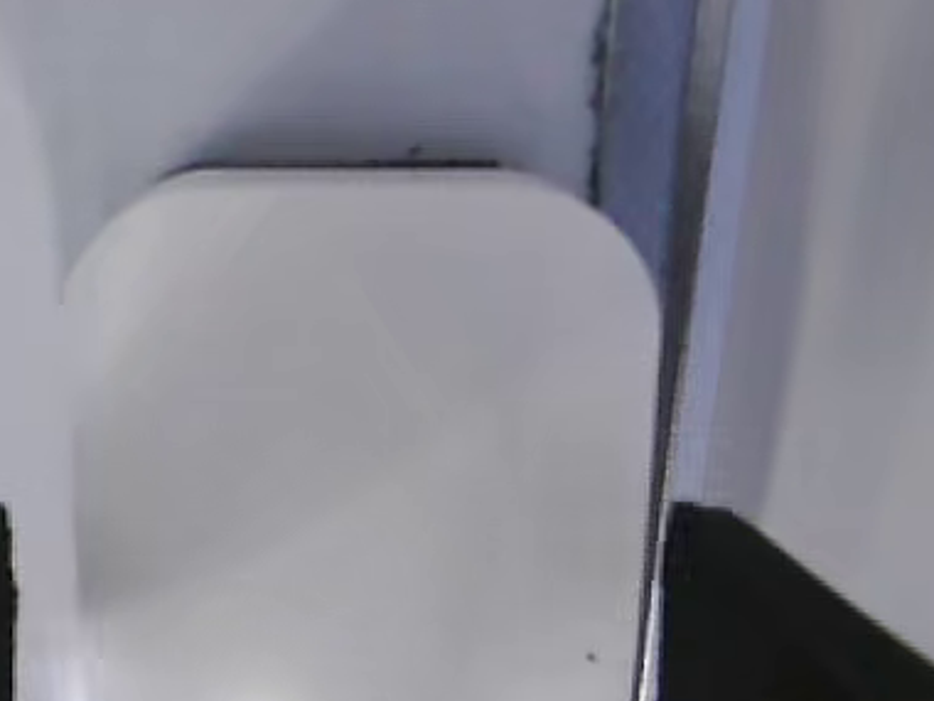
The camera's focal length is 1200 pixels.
How far is the eraser near (364, 338) from the end of the gripper fingers?
1. 4.2 centimetres
2. 2.6 centimetres
-> 2.
